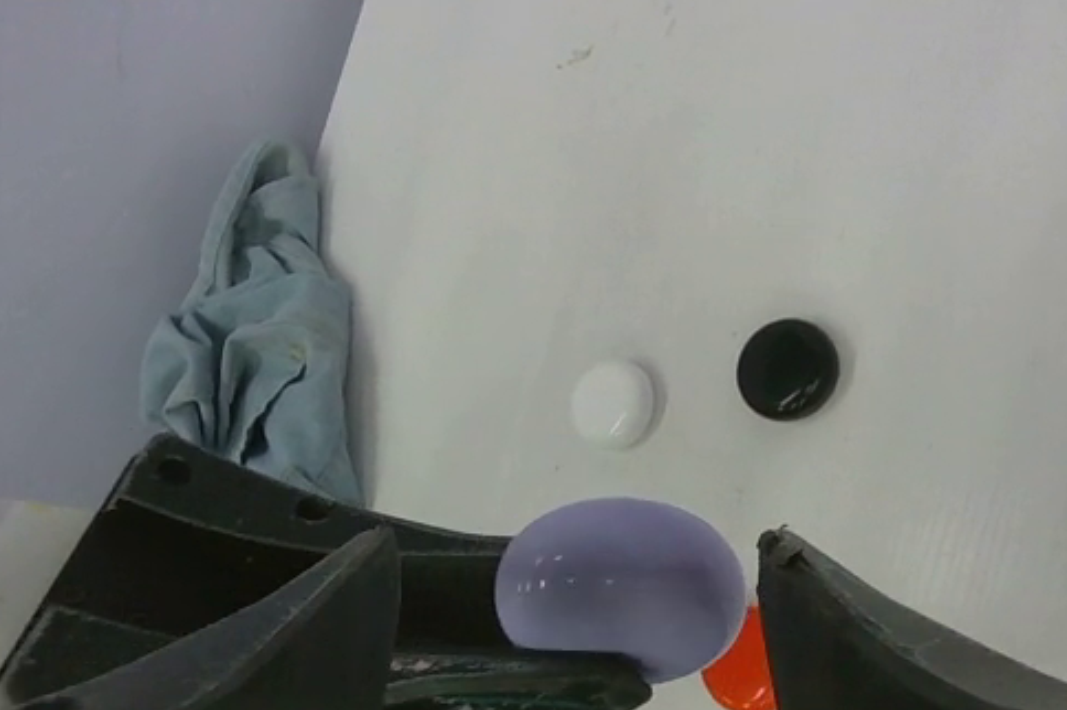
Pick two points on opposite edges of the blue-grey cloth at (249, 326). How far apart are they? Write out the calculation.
Physical size: about 14.8 cm
Endpoints: (155, 332), (349, 321)
Apparent size = sqrt((349 - 155)^2 + (332 - 321)^2) = 194 px
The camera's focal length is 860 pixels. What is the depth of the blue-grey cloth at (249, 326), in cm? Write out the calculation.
Depth = focal length * physical size / apparent size = 860 * 14.8 / 194 = 65.6 cm
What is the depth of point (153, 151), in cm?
66.3
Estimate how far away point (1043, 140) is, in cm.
36.7
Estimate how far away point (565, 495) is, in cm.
48.6
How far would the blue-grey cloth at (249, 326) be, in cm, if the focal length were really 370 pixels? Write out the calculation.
Depth = focal length * physical size / apparent size = 370 * 14.8 / 194 = 28.2 cm
